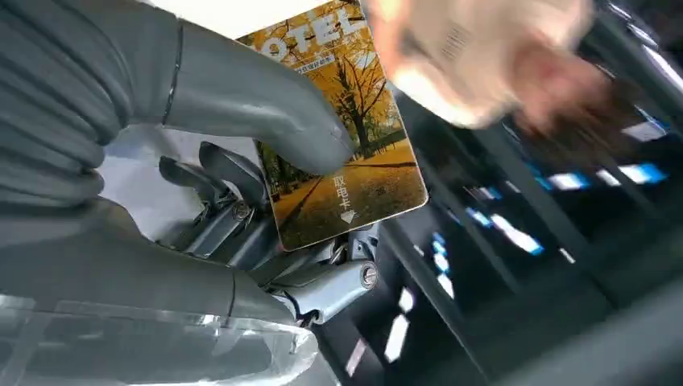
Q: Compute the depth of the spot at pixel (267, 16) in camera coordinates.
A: Looks like 545 mm.
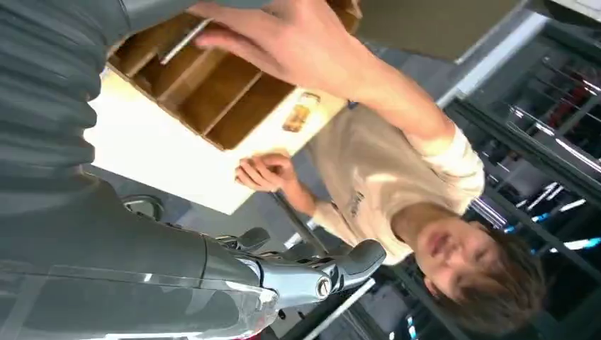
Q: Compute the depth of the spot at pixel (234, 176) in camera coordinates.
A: Looks like 625 mm.
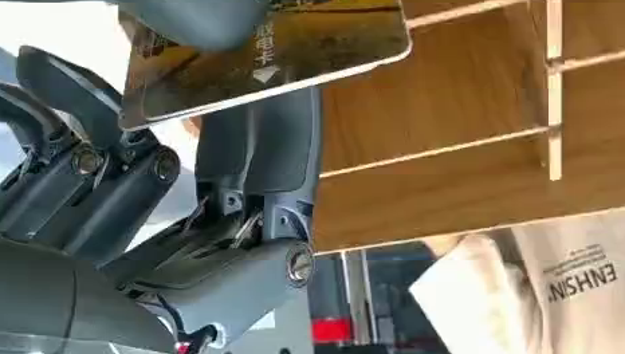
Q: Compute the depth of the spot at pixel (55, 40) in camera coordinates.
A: Looks like 302 mm.
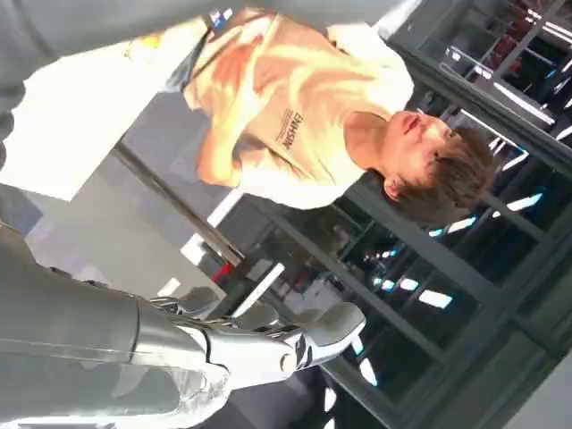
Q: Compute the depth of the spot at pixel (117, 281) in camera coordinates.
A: Looks like 1013 mm.
